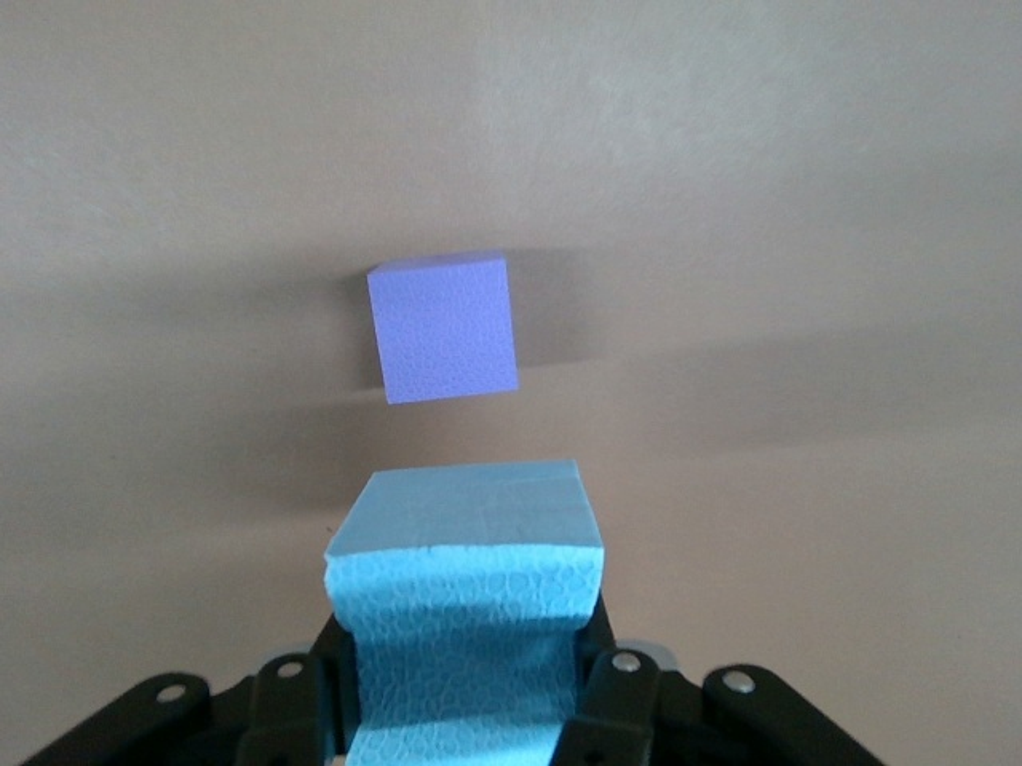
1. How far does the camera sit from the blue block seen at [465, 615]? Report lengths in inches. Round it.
About 6 in
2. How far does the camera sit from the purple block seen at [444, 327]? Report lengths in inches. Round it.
About 11 in
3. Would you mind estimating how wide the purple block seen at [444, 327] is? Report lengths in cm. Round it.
About 6 cm
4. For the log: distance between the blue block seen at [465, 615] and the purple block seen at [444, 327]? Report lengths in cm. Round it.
About 15 cm
